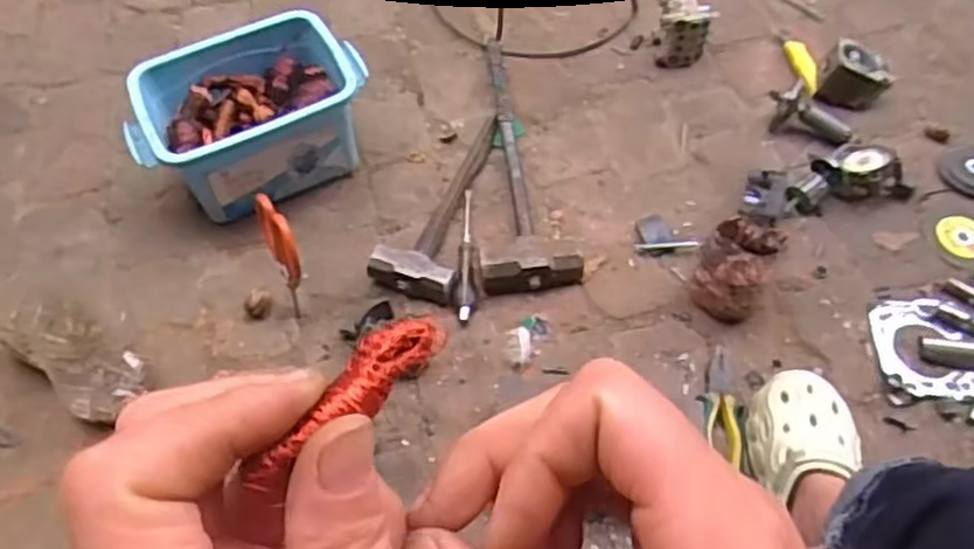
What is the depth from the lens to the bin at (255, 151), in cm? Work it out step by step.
Opposite edges: (130, 155), (368, 68)
Physical size across the line of sight ≈ 32.5 cm
Size in the image = √((368 − 130)² + (155 − 68)²) = 253 px
Focal length ≈ 800 px
Distance = focal length × physical size / size in the image = 800 × 32.5 / 253 = 102.8 cm
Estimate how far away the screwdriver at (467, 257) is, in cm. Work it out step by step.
Opposite edges: (468, 189), (467, 324)
Physical size across the line of sight ≈ 16.8 cm
Size in the image = √((468 − 467)² + (324 − 189)²) = 135 px
Distance = focal length × physical size / size in the image = 800 × 16.8 / 135 = 99.6 cm
